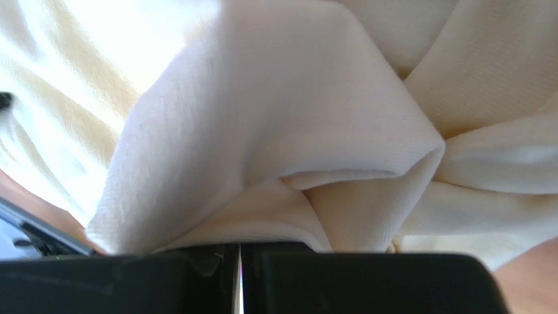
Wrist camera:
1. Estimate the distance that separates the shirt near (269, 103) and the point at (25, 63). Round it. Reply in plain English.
I'd say 10 cm.
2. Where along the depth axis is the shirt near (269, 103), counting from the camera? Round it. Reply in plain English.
Looks like 9 cm.
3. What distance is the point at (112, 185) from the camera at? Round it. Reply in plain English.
I'd estimate 8 cm.
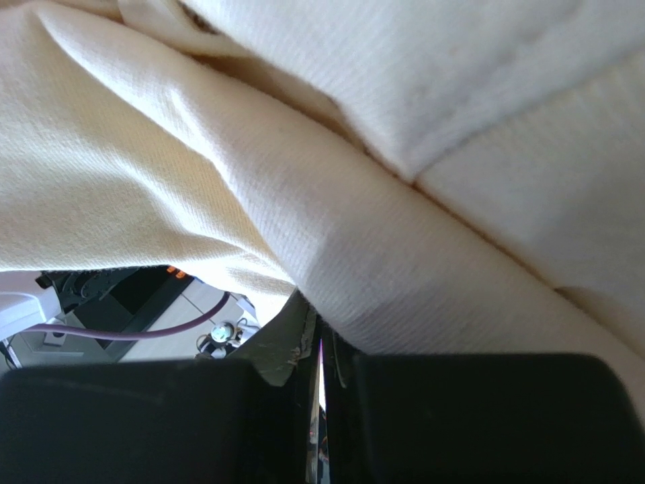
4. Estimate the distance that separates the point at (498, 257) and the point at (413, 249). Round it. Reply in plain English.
I'd say 2 cm.
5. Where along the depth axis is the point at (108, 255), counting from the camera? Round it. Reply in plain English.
Looks like 14 cm.
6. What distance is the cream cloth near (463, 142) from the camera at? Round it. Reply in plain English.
I'd estimate 9 cm.
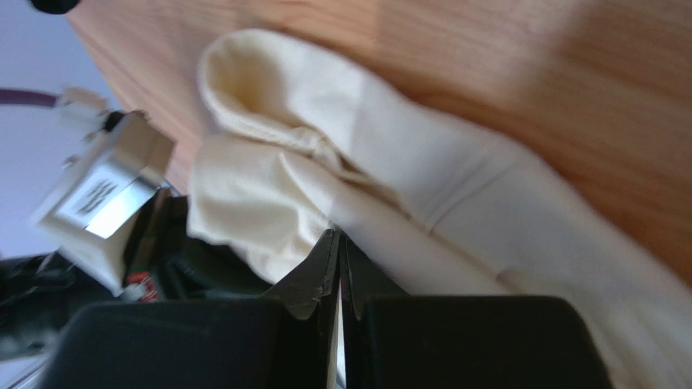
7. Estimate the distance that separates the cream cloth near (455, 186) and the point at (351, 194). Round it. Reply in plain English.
I'd say 4 cm.
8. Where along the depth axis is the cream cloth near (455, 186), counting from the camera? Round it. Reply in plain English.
Looks like 10 cm.
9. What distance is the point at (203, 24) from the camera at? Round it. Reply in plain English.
I'd estimate 16 cm.
